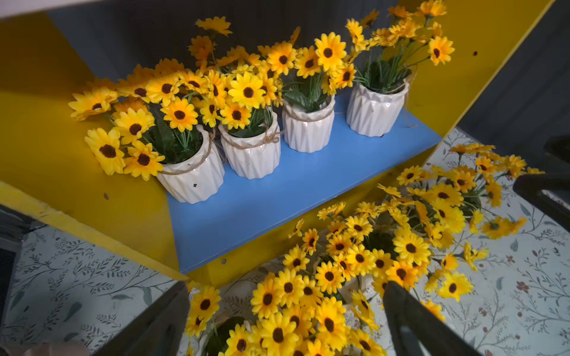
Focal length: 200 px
> How far should you strafe to line up with the white pot @ (193, 186)?
Left: 12.7 centimeters.
> How far ahead of your fingertips is the sunflower pot @ (252, 153), counting only the way the gripper faces?
Approximately 20.8 centimeters.
> Need to know: does aligning with the sunflower pot @ (252, 153) require a leftward move of the jaws? Return a boolean.
True
